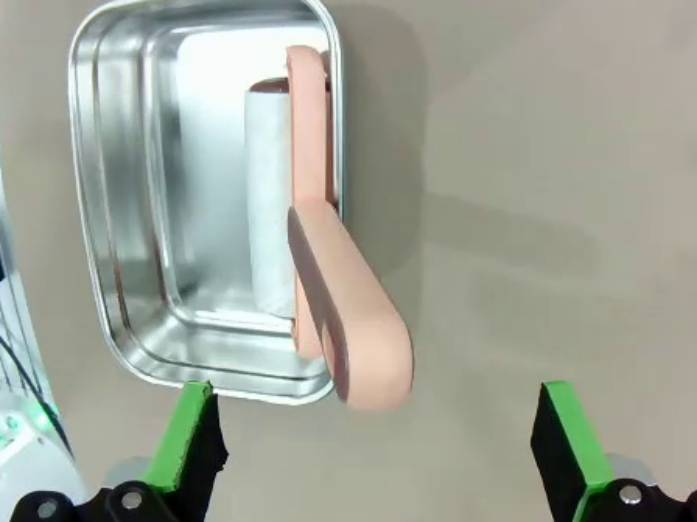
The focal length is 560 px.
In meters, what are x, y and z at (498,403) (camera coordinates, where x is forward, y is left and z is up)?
(0.303, -0.084, -0.080)

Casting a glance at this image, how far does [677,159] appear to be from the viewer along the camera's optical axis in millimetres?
236

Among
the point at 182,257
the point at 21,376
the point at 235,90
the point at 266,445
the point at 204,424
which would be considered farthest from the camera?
the point at 21,376

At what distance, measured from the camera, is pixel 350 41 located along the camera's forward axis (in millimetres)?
252

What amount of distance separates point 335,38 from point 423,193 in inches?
3.80

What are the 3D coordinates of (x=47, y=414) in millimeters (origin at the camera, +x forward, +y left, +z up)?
(597, 364, -183)

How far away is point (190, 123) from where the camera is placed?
281mm

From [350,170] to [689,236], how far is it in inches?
6.89

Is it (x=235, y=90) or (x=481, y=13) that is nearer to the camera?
(x=481, y=13)

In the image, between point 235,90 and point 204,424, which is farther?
point 235,90

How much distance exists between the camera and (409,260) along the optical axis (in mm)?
284

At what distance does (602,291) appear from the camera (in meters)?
0.267

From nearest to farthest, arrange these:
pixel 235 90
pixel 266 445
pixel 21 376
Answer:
pixel 235 90, pixel 266 445, pixel 21 376

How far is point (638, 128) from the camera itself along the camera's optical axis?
23.6cm

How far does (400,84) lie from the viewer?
0.834ft

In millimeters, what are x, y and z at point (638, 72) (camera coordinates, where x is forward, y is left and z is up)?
(227, -133, 88)

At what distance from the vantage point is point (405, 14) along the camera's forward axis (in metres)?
0.242

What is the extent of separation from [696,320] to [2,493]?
0.694 meters

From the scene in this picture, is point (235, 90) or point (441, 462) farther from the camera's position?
point (441, 462)

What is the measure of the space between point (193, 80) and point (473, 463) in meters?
0.270

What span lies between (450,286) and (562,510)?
185 mm

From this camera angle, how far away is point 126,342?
0.908 ft

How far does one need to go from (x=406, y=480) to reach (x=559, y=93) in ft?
0.804
